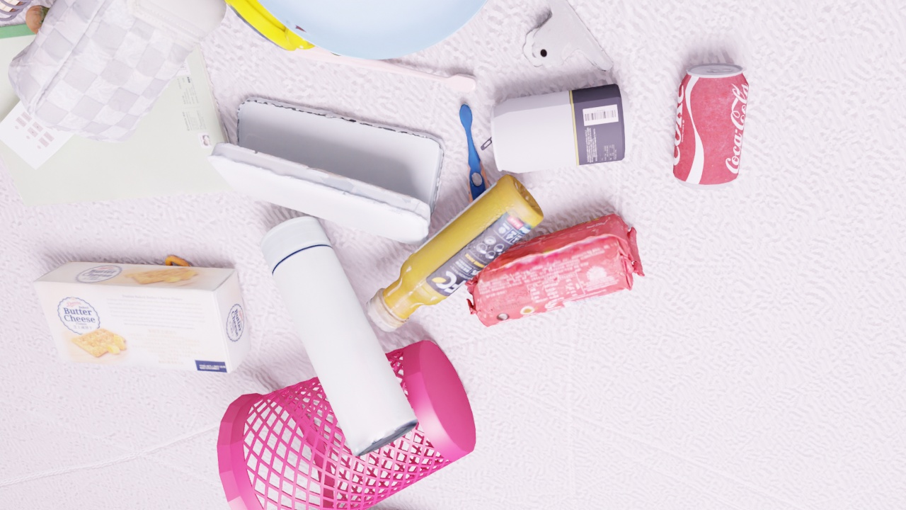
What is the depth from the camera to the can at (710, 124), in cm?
54.8
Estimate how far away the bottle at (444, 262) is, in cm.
60.1
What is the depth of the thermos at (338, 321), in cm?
62.0
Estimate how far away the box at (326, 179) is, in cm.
62.1
